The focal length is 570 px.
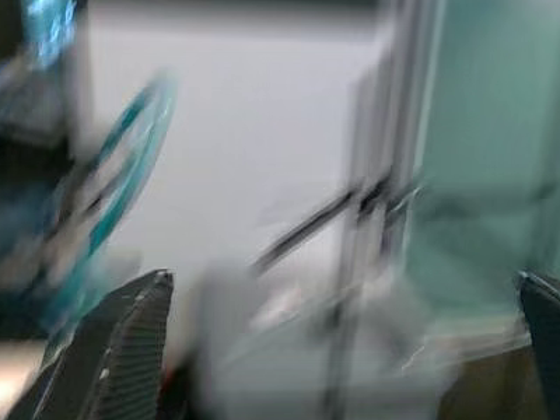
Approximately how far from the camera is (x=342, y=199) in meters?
0.625

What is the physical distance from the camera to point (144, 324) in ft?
0.317

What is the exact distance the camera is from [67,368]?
0.265 feet

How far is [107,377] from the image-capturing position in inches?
3.06

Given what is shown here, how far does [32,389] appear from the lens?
7.9cm

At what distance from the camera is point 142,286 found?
104mm

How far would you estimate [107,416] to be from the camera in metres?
0.076

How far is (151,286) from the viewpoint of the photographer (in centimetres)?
10.5

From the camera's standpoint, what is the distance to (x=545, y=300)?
99 mm
